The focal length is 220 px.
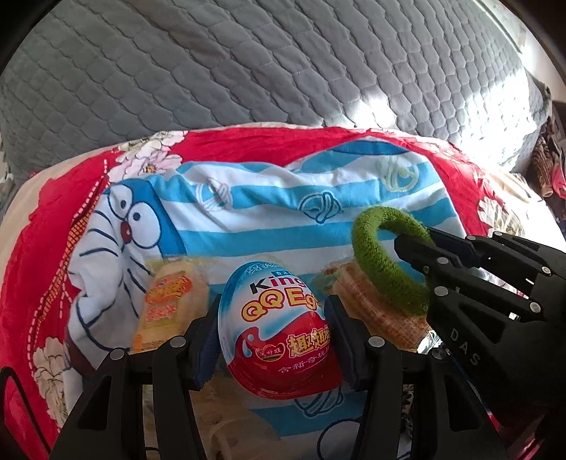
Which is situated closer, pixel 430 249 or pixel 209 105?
pixel 430 249

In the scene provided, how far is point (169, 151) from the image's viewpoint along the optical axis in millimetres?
237

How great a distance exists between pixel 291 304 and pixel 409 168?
6.30 inches

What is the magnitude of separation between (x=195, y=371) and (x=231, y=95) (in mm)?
385

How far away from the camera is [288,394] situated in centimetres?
8.3

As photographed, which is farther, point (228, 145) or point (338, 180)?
point (228, 145)

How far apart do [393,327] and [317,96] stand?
1.349 feet

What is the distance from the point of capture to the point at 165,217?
0.151m

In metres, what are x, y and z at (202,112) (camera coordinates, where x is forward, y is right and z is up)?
(0.312, -0.134, 0.221)

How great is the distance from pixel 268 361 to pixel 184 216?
0.125 metres

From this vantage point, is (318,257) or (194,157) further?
(194,157)

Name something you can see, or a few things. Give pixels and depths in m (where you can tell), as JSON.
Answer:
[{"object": "tan wrapped snack", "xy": [375, 308], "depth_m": 0.105}, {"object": "yellow snack packet", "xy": [165, 304]}, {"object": "green ring", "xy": [387, 265]}]

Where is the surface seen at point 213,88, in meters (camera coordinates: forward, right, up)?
(0.284, -0.110, 0.252)

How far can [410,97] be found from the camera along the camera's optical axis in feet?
0.941

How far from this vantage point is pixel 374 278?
10.2 centimetres

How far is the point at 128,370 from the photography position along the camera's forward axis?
0.054 meters

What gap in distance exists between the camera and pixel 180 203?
154 mm

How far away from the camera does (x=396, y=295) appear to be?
0.094 meters
